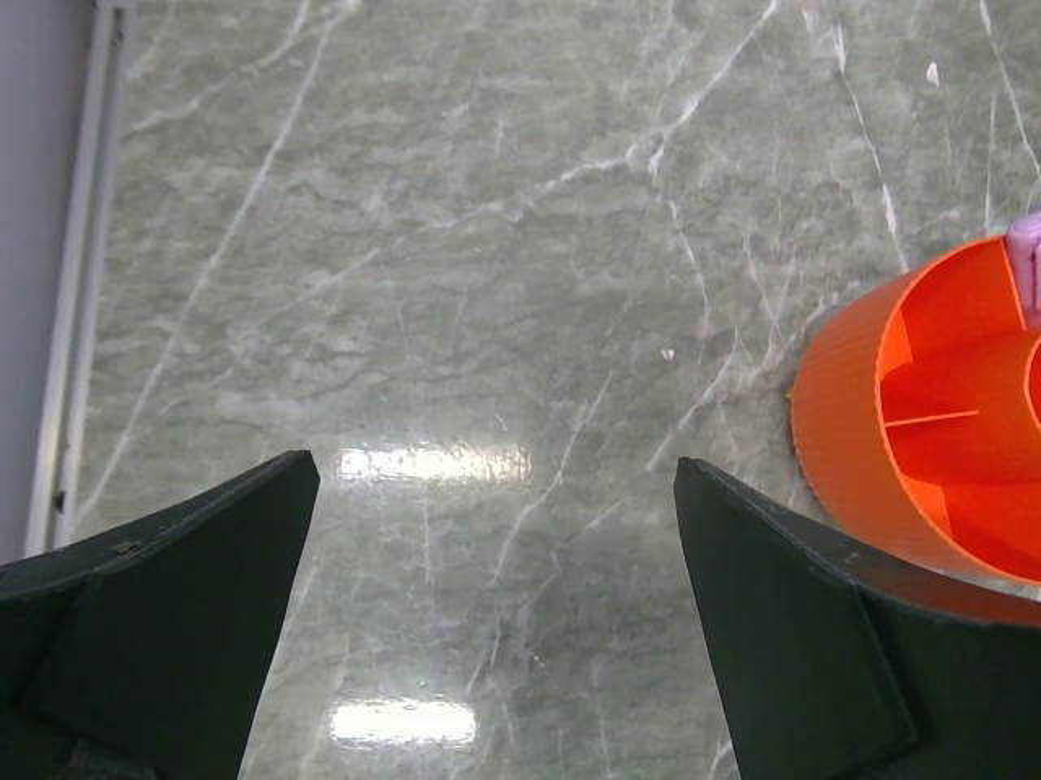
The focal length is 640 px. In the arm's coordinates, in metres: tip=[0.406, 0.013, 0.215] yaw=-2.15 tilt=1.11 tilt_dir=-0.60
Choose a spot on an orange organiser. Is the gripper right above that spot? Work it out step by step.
Orange organiser: at (916, 398)
Spot straight below the gripper: (497, 510)
Gap right in the picture: about 0.197 m
Gap up in the picture: about 0.050 m
Picture right, in the arm's axes = (cos(yaw), sin(yaw)) = (cos(-2.15), sin(-2.15)) = (-0.547, -0.837)
Picture up, in the arm's axes = (-sin(yaw), cos(yaw)) = (0.837, -0.547)
Move = gap right * picture right + gap up * picture up = 0.197 * (-0.547, -0.837) + 0.050 * (0.837, -0.547) = (-0.066, -0.192) m
Goal = tip + move = (0.406, 0.013) + (-0.066, -0.192) = (0.340, -0.179) m
Length of the move = sqrt((-0.066)^2 + (-0.192)^2) = 0.203 m
Lined up (within 0.02 m)? 0.203 >= 0.02, so no
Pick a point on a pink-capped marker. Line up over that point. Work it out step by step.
Pink-capped marker: at (1025, 231)
Spot straight below the gripper: (497, 510)
Gap right in the picture: about 0.215 m
Gap up in the picture: about 0.108 m
Picture right, in the arm's axes = (cos(yaw), sin(yaw)) = (cos(-2.15), sin(-2.15)) = (-0.547, -0.837)
Picture up, in the arm's axes = (-sin(yaw), cos(yaw)) = (0.837, -0.547)
Move = gap right * picture right + gap up * picture up = 0.215 * (-0.547, -0.837) + 0.108 * (0.837, -0.547) = (-0.027, -0.239) m
Goal = tip + move = (0.406, 0.013) + (-0.027, -0.239) = (0.379, -0.226) m
Length of the move = sqrt((-0.027)^2 + (-0.239)^2) = 0.241 m
Already lined up (within 0.02 m)? 0.241 >= 0.02, so no
